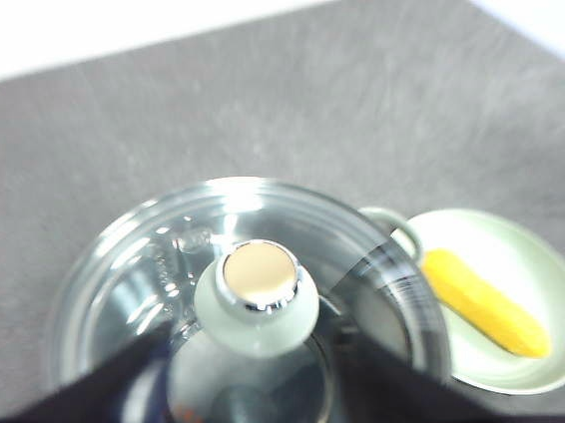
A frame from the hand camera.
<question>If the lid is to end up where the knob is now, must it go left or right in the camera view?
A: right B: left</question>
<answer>A</answer>
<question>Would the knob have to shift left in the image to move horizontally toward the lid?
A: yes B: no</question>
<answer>A</answer>
